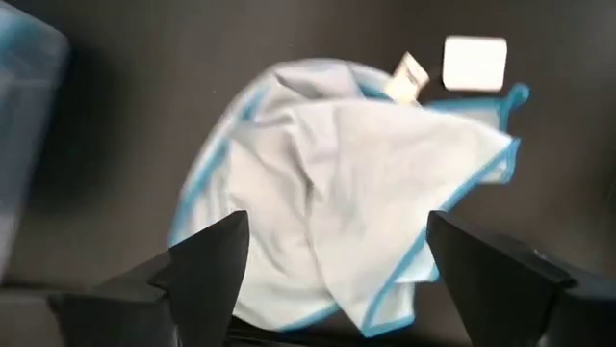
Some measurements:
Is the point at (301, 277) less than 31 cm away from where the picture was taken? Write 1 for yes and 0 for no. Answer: 1
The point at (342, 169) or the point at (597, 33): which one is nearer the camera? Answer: the point at (342, 169)
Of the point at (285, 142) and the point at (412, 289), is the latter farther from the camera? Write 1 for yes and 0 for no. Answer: 1
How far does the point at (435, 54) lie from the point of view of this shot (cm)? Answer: 24.5 cm
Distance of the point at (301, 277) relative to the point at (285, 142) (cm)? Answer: 10.9 cm
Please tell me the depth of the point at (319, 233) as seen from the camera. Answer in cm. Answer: 22.6 cm
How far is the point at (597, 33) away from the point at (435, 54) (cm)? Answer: 13.8 cm
